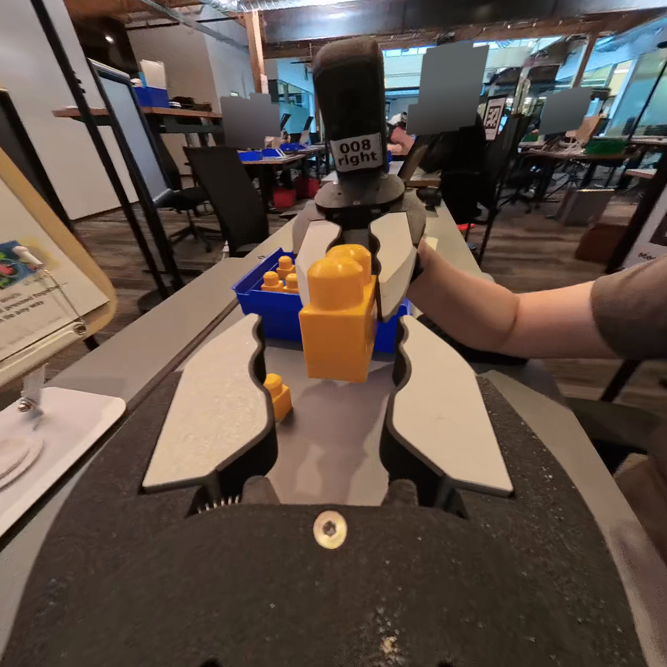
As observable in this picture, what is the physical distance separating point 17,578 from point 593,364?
6.695 feet

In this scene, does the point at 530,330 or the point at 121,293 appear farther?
the point at 121,293

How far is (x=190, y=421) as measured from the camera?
7.3 centimetres

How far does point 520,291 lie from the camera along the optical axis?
6.999ft

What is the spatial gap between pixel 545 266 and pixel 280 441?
2979mm

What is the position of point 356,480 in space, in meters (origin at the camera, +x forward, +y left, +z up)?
(0.302, -0.025, -0.158)

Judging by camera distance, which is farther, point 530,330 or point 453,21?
point 453,21

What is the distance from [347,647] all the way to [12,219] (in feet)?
1.412

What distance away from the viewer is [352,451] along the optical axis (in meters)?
0.330

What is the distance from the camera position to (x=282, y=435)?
1.143ft

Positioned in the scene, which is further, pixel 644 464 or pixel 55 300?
pixel 644 464

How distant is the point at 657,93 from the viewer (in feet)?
13.847

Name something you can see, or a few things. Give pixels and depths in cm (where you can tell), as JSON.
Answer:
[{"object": "blue bin", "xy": [267, 310]}, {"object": "white plate", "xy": [54, 433], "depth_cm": 35.1}, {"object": "small yellow one-stud block", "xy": [278, 397]}]

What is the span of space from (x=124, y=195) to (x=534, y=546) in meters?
2.168

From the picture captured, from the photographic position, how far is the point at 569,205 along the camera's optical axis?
342.6 centimetres

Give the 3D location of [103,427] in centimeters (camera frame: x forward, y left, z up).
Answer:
(35.7, 29.3, -12.0)

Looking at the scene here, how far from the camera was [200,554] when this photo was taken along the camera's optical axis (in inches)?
1.81

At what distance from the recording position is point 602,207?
11.011 ft
